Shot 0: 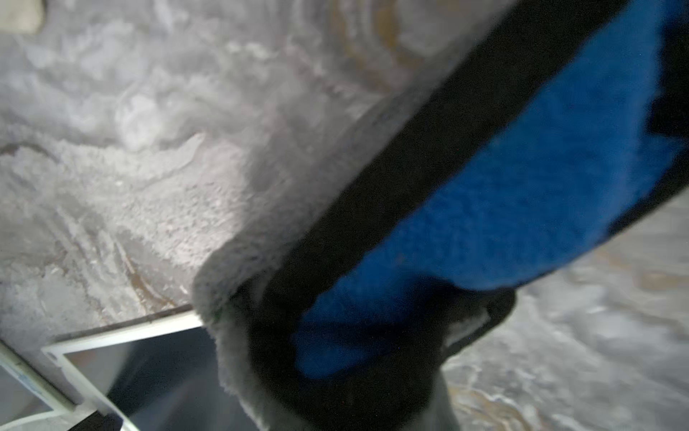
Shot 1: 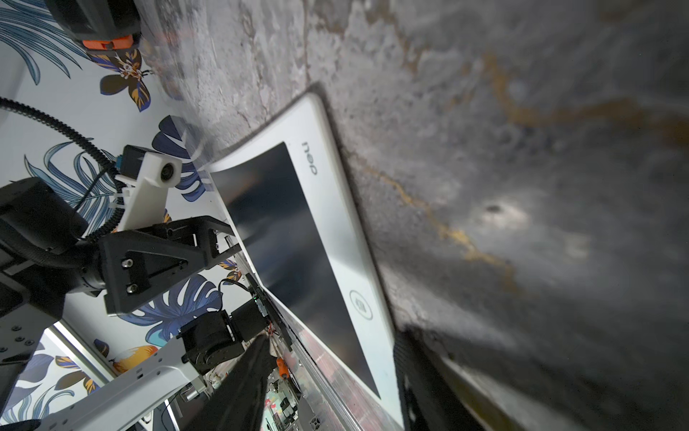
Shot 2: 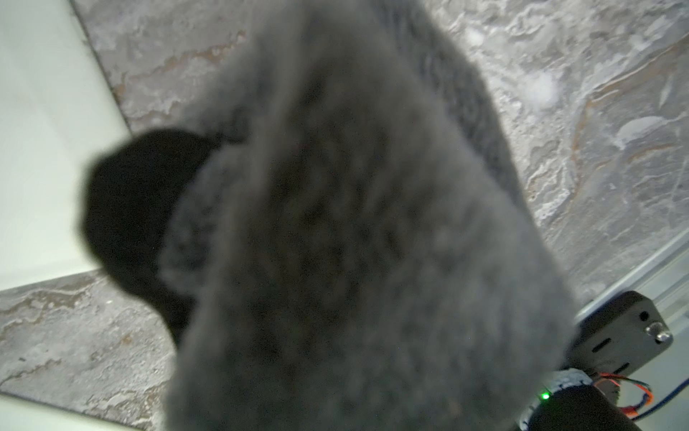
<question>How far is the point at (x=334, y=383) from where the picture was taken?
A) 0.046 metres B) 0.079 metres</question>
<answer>B)</answer>
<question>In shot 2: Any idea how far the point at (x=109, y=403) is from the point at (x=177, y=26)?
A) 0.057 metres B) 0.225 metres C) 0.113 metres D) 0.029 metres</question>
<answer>B)</answer>
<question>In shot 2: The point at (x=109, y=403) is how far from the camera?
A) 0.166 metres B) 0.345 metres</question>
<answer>A)</answer>
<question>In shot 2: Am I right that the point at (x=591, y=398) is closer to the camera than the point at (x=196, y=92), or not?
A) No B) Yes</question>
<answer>A)</answer>
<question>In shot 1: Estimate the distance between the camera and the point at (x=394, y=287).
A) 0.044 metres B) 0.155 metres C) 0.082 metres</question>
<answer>C)</answer>
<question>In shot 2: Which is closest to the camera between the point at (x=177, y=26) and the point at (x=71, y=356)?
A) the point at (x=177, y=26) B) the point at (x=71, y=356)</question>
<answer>A)</answer>
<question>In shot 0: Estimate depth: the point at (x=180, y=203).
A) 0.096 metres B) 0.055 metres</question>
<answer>A)</answer>
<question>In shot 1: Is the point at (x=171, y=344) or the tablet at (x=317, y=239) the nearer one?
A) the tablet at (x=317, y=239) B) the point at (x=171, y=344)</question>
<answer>A)</answer>
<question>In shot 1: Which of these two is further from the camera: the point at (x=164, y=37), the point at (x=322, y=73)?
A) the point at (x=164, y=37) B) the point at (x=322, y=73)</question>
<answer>A)</answer>
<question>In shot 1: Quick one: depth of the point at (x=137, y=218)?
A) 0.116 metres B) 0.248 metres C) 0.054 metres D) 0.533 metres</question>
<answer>B)</answer>
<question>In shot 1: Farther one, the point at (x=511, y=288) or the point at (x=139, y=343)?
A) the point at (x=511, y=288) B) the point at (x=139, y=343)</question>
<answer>B)</answer>
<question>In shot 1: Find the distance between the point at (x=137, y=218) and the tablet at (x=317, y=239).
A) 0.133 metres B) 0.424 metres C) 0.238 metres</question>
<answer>C)</answer>
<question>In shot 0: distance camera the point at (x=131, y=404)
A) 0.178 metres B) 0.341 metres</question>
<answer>A)</answer>
